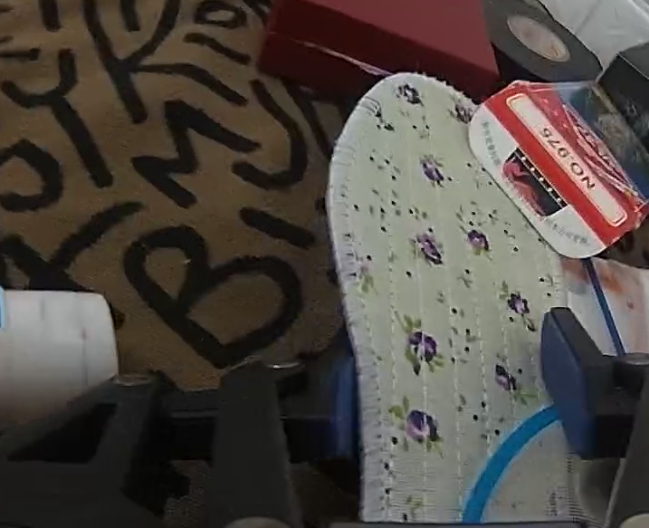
Tell me which of pixel (x=285, y=228) and pixel (x=545, y=65) sits nearer to the lens.
Answer:
Pixel (x=285, y=228)
Tell me the distance between pixel (x=31, y=86) and pixel (x=545, y=65).
Answer:
Roughly 19.7 centimeters
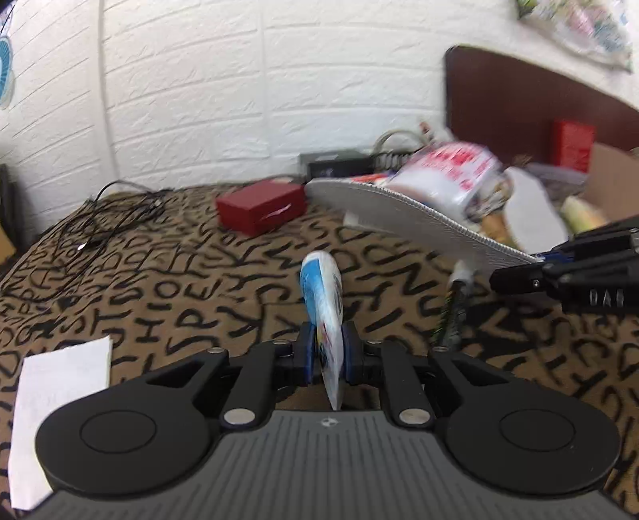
Tell me which of pixel (x=153, y=297) and pixel (x=484, y=339) sits nearer to the lens.
Answer:
Pixel (x=484, y=339)
Tell me the distance between pixel (x=484, y=339) and pixel (x=153, y=297).
Answer:
Roughly 23.5 centimeters
